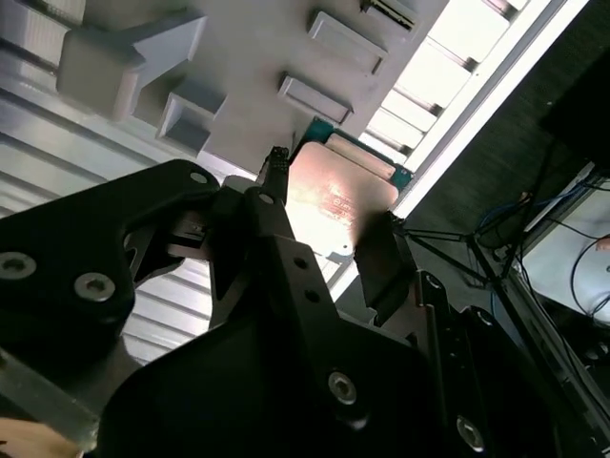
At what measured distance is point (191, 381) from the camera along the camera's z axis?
0.06 metres

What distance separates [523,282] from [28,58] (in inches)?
47.10

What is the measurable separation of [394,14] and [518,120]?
110.5cm

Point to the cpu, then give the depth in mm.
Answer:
[348,186], 144 mm

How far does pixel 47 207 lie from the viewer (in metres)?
0.07

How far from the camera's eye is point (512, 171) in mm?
1242

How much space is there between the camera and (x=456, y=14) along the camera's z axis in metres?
0.26

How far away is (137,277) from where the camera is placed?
0.10m

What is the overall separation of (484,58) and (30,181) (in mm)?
402

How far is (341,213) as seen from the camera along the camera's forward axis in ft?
0.50

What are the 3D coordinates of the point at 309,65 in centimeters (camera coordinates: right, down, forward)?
(0.4, -11.9, 27.8)

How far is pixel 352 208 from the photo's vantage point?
0.15 meters

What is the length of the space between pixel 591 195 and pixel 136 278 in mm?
1376

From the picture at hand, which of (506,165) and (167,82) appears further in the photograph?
(506,165)

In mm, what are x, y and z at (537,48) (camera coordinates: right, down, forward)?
(172, -131, 275)

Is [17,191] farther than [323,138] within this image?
Yes

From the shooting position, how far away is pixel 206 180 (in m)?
0.10

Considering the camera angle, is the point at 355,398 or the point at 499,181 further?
the point at 499,181
